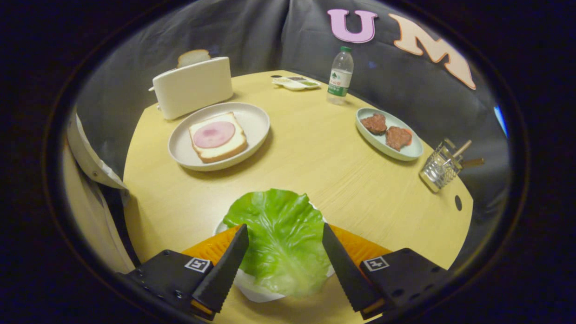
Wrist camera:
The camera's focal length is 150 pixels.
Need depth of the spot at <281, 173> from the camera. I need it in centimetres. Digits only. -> 25.1
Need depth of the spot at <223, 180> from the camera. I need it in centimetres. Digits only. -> 23.1
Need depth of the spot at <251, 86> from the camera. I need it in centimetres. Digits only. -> 51.3
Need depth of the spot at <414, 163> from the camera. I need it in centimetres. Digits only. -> 27.6
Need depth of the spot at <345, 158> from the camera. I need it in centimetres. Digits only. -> 28.1
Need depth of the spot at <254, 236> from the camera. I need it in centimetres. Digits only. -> 14.1
